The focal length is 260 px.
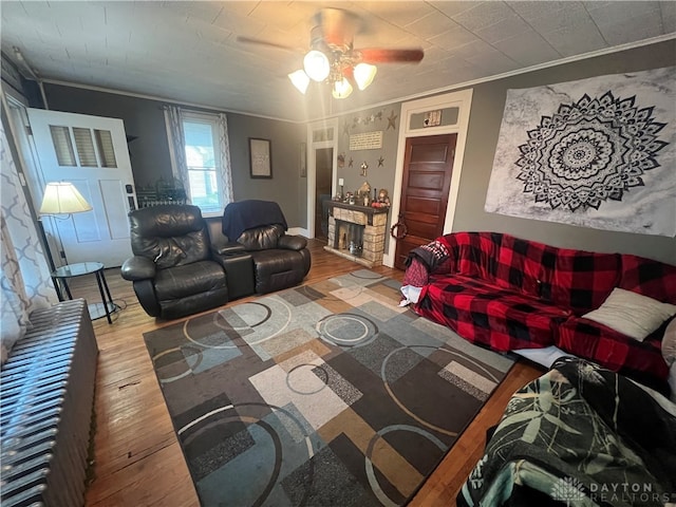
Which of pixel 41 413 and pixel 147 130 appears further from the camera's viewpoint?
pixel 147 130

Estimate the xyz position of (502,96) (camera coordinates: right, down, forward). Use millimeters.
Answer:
(1659, -1585, 2633)

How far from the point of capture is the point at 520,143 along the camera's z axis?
101 inches

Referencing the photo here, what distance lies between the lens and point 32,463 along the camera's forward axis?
0.84 m

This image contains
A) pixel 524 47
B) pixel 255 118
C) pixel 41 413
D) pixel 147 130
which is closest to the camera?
pixel 41 413

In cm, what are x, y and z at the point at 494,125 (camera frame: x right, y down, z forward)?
(164, -134, 272)

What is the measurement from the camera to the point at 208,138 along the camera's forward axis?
4.43 metres

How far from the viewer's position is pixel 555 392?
1.12 meters

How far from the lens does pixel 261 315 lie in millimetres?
2584

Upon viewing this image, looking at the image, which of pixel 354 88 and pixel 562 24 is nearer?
pixel 562 24

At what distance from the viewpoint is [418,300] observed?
8.71ft

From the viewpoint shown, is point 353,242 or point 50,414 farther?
point 353,242

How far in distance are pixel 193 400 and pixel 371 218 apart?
10.0ft

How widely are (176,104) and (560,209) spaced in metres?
5.15

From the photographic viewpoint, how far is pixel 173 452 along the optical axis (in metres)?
1.32

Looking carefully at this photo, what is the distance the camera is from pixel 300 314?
262cm

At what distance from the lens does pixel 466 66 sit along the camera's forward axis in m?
2.39

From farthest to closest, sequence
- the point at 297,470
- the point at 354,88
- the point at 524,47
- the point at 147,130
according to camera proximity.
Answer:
the point at 147,130
the point at 354,88
the point at 524,47
the point at 297,470

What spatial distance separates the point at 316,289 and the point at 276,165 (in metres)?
3.15

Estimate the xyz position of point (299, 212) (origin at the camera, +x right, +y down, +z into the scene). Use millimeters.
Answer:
(-853, -900, 5766)

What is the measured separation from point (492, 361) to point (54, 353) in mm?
2759

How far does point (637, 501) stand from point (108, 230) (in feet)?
16.2

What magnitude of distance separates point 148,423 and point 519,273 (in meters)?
3.11
